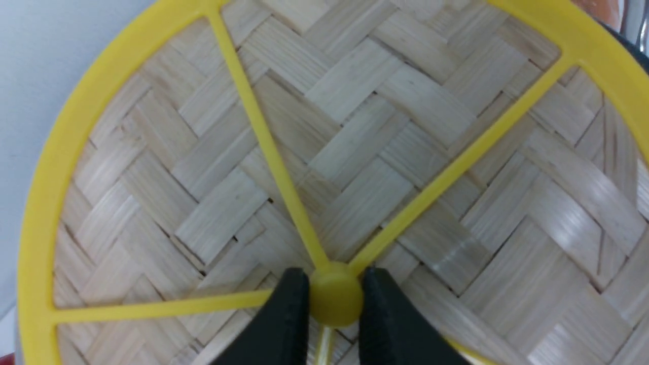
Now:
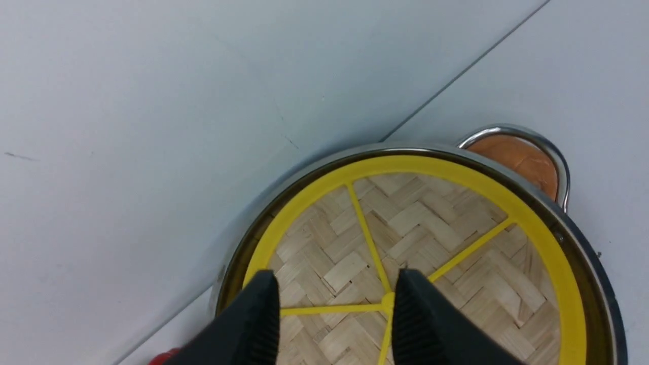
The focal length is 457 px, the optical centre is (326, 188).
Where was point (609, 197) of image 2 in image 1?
out of view
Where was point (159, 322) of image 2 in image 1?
out of view
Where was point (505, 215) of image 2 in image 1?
[555, 50]
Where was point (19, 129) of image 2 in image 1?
out of view
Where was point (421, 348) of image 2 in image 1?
on the gripper
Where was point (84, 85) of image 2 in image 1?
out of view
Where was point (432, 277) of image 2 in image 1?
[413, 208]
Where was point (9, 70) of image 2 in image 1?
out of view
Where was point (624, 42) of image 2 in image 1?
out of view
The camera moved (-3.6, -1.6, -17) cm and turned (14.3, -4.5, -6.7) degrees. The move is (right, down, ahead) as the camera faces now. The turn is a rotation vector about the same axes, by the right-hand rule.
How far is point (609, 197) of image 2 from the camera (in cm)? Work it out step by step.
Match in image 1: out of view, so can't triangulate
Depth ≈ 41.5 cm
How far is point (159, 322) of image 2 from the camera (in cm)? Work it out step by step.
Match in image 1: out of view, so can't triangulate
Depth ≈ 40.1 cm
